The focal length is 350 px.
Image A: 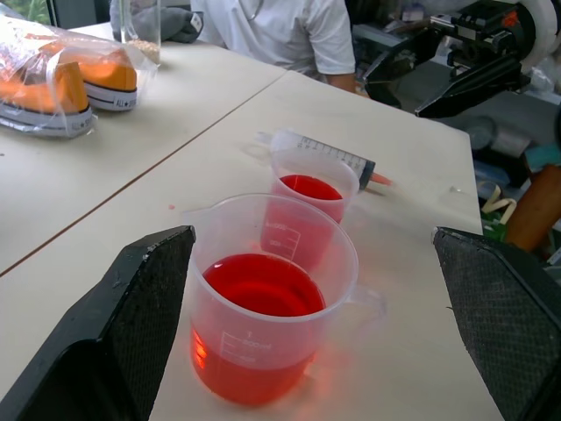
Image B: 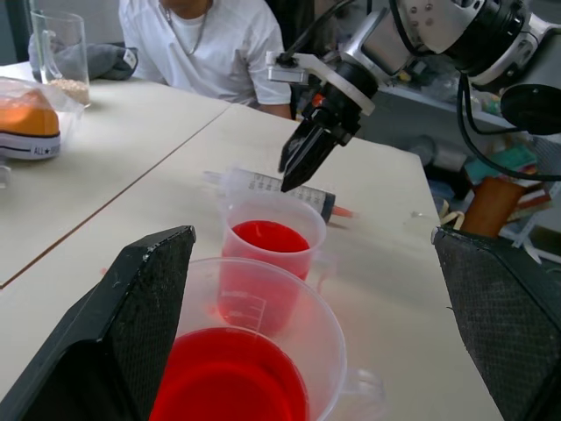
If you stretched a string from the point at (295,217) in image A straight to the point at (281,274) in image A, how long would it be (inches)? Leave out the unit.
1.8
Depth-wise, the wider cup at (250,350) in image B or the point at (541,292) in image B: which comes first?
point at (541,292) in image B
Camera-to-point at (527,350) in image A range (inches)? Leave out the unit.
2.4
